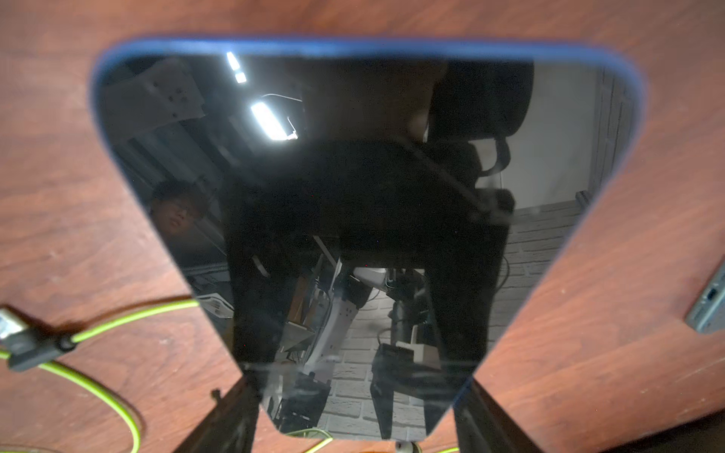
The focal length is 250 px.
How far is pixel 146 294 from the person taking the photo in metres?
0.085

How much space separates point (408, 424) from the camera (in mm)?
88

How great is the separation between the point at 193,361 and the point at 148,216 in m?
0.066

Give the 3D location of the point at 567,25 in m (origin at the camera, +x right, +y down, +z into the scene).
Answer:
(0.053, -0.049, 0.064)

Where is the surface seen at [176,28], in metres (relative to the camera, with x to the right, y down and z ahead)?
(-0.037, -0.040, 0.052)

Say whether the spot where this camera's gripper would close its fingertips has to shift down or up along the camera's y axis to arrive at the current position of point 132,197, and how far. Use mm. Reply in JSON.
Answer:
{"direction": "up", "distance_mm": 60}

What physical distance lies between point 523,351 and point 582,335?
0.039 meters

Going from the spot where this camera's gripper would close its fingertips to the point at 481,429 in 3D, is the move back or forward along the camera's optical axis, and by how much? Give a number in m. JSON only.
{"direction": "back", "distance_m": 0.033}

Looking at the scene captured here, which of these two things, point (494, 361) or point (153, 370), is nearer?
point (153, 370)

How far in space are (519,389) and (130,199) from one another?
0.240 meters

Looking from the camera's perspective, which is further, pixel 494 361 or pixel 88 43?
pixel 494 361

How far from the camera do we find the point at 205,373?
0.111m

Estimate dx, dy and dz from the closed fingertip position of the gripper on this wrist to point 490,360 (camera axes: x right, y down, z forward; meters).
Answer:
(0.079, 0.020, 0.056)

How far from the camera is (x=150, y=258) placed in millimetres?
78

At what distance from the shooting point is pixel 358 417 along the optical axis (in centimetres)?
8.9

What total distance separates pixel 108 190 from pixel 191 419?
0.119 m

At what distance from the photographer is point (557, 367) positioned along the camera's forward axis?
0.567 ft

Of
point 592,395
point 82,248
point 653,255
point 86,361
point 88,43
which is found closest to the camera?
point 88,43

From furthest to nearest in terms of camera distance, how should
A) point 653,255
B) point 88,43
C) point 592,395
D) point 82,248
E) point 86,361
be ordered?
point 592,395 → point 653,255 → point 86,361 → point 82,248 → point 88,43

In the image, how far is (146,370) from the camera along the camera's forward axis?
104mm

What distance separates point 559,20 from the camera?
0.063m

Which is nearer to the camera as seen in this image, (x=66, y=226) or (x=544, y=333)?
(x=66, y=226)

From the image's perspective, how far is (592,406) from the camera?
23.4 cm

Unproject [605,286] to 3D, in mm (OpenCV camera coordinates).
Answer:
(129, 26, 131)

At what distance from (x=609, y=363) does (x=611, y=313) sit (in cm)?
7.0

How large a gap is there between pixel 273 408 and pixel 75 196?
0.251 feet

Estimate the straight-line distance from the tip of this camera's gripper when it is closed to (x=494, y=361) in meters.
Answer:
0.102
